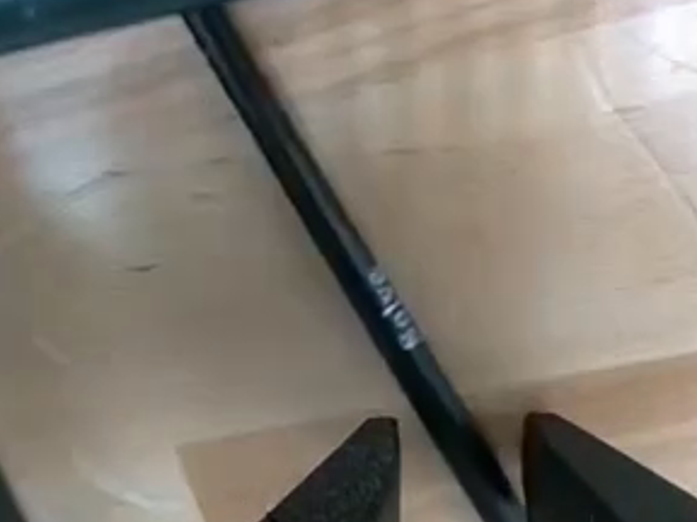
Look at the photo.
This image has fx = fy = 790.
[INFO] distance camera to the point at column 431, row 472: 0.11 m
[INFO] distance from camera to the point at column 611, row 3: 0.09 m
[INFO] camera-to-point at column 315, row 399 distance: 0.11 m
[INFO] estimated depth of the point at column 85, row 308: 0.11 m
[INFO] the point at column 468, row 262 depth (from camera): 0.10 m
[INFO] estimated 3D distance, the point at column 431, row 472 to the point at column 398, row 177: 0.04 m
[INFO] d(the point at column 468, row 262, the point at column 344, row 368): 0.02 m
